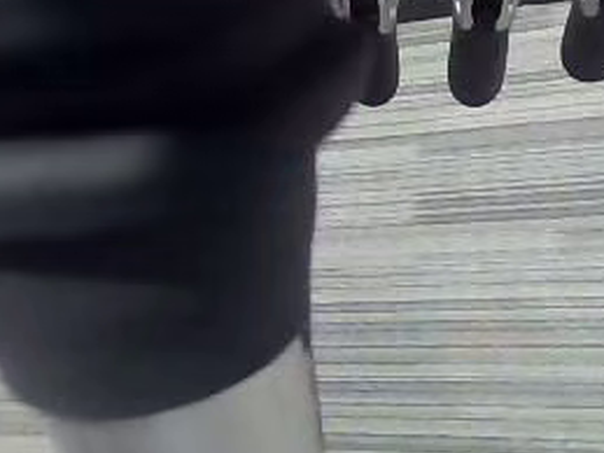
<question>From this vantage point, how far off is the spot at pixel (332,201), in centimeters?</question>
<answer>approx. 67.9 centimeters</answer>
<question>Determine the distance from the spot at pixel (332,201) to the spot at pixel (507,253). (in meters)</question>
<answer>approx. 0.178 meters</answer>
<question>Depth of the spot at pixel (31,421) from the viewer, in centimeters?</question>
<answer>approx. 71.1 centimeters</answer>
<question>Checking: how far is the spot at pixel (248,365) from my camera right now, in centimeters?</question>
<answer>approx. 6.2 centimeters</answer>
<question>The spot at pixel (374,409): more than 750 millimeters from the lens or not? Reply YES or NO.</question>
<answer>NO</answer>
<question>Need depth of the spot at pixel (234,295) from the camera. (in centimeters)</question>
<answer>approx. 5.6 centimeters</answer>
